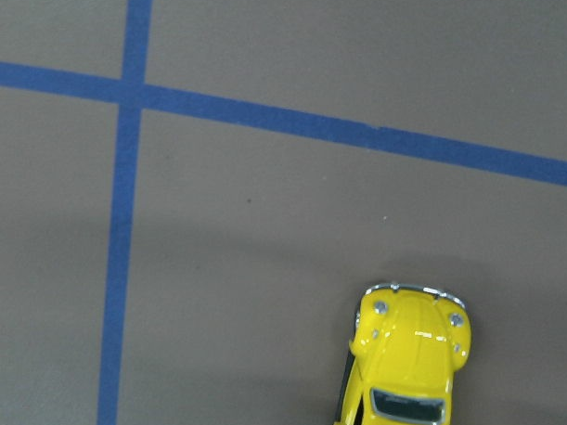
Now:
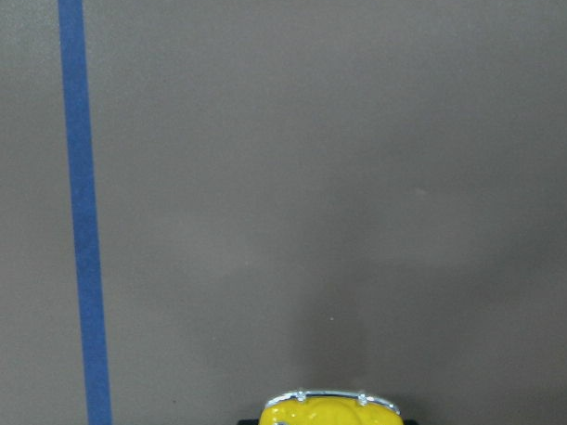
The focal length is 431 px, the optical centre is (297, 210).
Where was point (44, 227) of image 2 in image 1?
out of view
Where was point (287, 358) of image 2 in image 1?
out of view
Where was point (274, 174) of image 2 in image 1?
out of view
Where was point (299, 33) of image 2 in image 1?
out of view
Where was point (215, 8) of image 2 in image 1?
out of view
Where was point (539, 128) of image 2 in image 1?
out of view
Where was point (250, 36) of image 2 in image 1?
out of view
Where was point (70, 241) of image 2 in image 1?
out of view
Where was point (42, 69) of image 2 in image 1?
out of view
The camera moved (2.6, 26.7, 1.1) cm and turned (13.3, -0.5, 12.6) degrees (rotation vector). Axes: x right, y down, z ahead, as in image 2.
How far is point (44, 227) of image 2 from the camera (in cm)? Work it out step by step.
Same point in image 1: out of view, so can't triangulate
Depth ≈ 18.0 cm
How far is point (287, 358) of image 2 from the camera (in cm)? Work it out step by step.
Same point in image 1: out of view, so can't triangulate
Depth ≈ 18.1 cm
